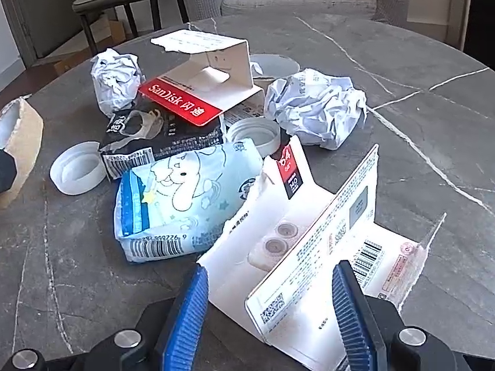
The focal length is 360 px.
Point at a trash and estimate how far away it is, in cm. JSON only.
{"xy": [320, 108], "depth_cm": 18.7}
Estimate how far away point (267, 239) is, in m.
0.15
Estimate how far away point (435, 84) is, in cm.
25.4
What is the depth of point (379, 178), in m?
0.18
